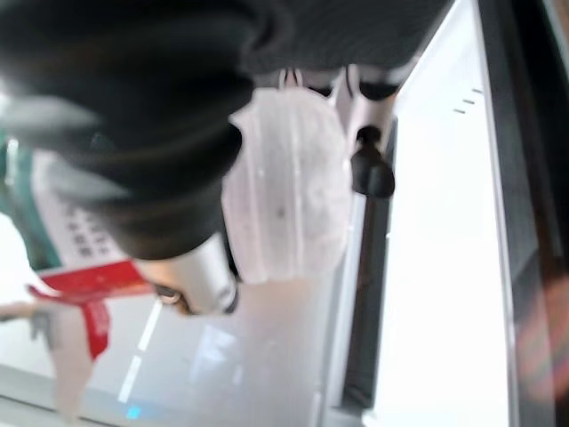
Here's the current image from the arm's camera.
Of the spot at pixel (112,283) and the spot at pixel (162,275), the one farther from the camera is the spot at pixel (112,283).
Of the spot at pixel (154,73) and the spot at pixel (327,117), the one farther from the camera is the spot at pixel (327,117).
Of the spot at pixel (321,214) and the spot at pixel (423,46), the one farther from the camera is the spot at pixel (321,214).
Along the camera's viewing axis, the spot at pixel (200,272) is 82 millimeters out.
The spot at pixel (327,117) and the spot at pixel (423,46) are 33 millimeters apart.
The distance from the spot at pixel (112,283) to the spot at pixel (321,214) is 78 millimeters.
